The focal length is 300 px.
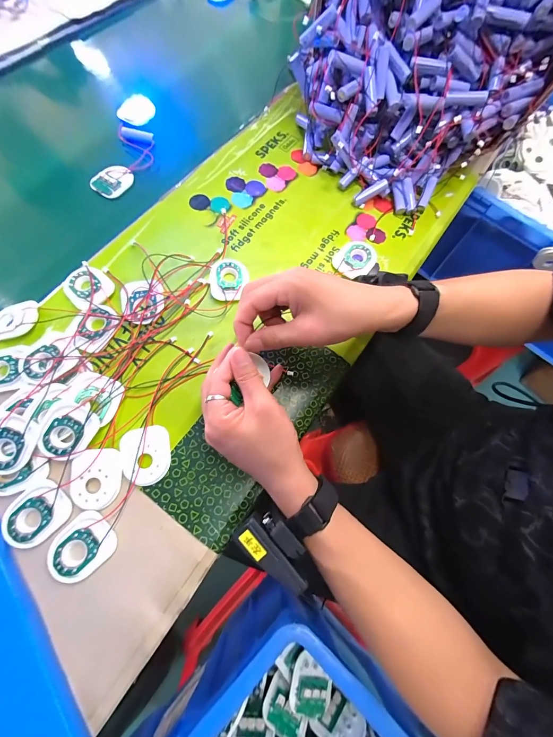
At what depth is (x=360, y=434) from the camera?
592mm

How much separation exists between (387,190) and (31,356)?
507 millimetres

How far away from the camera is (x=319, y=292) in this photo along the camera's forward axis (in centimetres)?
26.2

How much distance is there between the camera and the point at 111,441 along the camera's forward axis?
0.314 metres

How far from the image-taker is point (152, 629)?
0.890 feet

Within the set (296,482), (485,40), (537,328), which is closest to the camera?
(296,482)

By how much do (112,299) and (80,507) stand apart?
0.746 feet

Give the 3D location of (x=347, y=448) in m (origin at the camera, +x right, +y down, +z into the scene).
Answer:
(0.137, 0.155, 0.581)

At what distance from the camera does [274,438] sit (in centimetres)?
26.3

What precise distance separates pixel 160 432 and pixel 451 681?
0.320 metres

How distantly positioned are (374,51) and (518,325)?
38.3 cm

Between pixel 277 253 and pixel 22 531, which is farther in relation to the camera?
pixel 277 253

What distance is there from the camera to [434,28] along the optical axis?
36.8 cm

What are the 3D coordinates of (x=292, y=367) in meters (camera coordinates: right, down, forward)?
(0.019, -0.001, 0.357)

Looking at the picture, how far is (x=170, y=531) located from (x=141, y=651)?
96 millimetres

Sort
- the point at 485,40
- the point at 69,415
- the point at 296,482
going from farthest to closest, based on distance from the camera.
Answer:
the point at 485,40 → the point at 69,415 → the point at 296,482

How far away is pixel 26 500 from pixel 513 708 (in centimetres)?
42.7

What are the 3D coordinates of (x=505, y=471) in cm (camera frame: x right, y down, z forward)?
(26.3, 11.8, 34.6)

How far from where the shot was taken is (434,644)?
0.788 feet

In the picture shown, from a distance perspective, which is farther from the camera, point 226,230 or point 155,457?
point 226,230

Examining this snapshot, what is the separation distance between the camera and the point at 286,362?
0.360 metres

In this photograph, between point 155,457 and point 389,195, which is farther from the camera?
point 389,195

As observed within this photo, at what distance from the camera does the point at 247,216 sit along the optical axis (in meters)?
0.427
